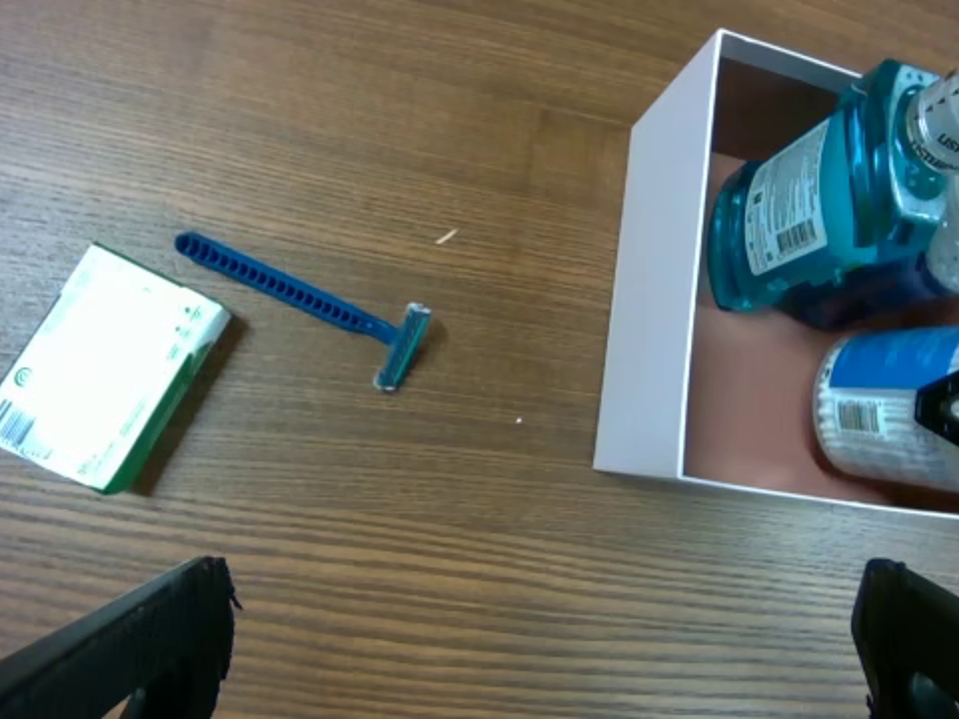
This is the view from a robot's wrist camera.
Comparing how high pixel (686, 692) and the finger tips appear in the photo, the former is lower.
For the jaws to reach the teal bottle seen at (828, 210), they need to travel 4.5 inches to the right, 0.5 inches up and 7.5 inches forward.
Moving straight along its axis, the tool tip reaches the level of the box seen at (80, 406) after 5.8 inches.
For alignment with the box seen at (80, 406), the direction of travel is left.
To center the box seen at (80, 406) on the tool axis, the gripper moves 7.1 inches to the left and 2.1 inches down.
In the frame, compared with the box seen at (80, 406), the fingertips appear lower.
